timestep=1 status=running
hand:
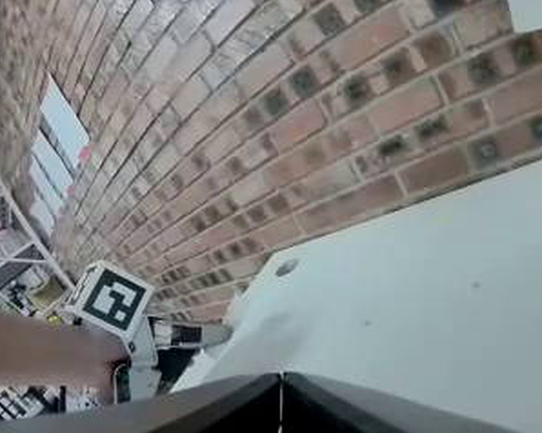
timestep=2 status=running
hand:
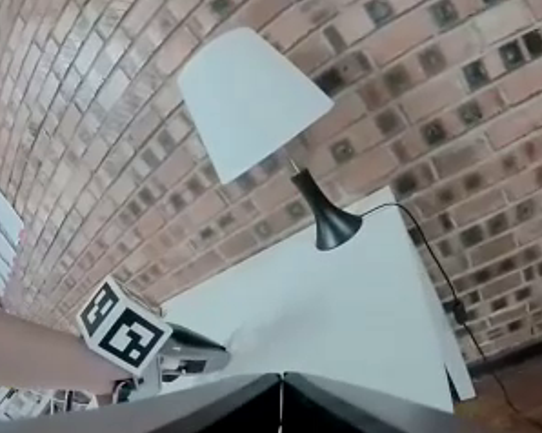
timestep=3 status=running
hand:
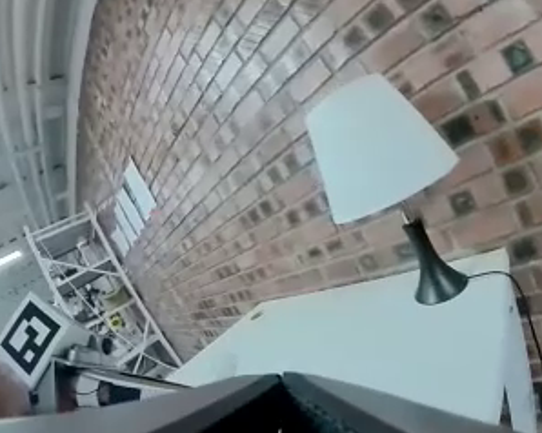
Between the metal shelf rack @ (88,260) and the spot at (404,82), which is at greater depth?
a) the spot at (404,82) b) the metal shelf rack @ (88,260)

b) the metal shelf rack @ (88,260)

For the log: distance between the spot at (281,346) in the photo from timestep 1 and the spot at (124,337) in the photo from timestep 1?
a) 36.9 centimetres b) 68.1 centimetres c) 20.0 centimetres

c) 20.0 centimetres

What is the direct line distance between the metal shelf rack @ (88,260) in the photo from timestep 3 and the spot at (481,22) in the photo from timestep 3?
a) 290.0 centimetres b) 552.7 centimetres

a) 290.0 centimetres

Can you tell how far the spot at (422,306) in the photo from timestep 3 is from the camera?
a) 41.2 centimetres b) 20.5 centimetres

a) 41.2 centimetres

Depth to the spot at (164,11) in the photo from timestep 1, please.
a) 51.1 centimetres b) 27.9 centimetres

a) 51.1 centimetres

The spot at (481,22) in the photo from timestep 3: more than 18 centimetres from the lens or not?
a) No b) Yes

b) Yes

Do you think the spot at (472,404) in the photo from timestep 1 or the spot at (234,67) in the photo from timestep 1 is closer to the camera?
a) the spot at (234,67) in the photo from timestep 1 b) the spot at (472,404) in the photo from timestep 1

b) the spot at (472,404) in the photo from timestep 1

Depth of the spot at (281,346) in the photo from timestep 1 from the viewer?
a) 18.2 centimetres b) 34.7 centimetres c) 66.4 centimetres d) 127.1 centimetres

b) 34.7 centimetres

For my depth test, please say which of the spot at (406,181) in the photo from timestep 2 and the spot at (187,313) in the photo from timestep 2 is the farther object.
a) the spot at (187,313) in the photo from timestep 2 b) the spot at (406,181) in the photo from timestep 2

a) the spot at (187,313) in the photo from timestep 2

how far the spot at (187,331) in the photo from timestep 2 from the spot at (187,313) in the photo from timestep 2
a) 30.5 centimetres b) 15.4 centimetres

a) 30.5 centimetres

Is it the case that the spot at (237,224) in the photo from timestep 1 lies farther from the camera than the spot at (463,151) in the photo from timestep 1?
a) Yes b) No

a) Yes

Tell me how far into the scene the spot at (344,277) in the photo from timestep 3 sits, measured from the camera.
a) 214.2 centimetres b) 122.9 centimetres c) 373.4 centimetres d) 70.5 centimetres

d) 70.5 centimetres

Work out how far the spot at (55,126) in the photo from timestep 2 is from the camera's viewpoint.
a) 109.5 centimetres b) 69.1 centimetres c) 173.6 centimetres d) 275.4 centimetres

b) 69.1 centimetres

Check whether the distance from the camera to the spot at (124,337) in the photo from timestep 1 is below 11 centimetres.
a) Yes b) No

b) No

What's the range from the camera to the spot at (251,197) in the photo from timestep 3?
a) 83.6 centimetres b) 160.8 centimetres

a) 83.6 centimetres

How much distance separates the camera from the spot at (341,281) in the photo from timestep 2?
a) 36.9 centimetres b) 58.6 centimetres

a) 36.9 centimetres

